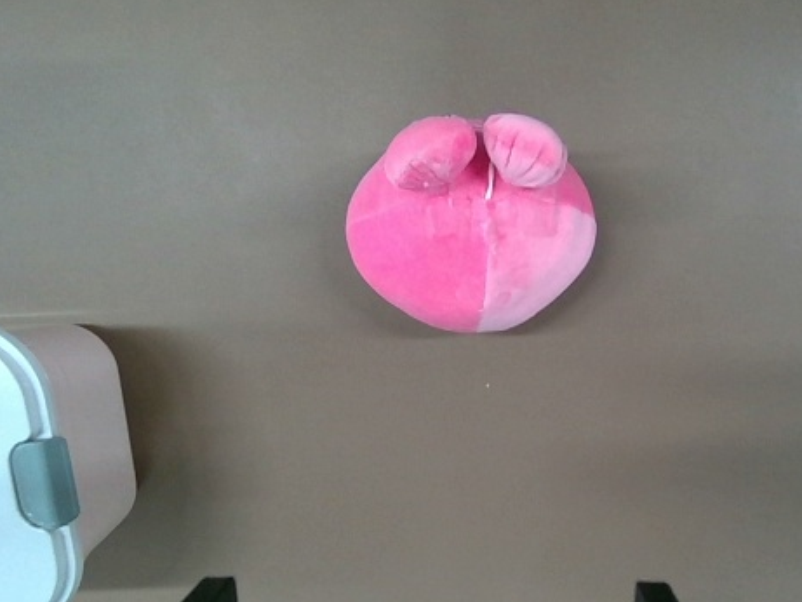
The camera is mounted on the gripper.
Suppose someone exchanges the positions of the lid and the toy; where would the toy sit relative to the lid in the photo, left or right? left
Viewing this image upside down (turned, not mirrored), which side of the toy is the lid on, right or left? right
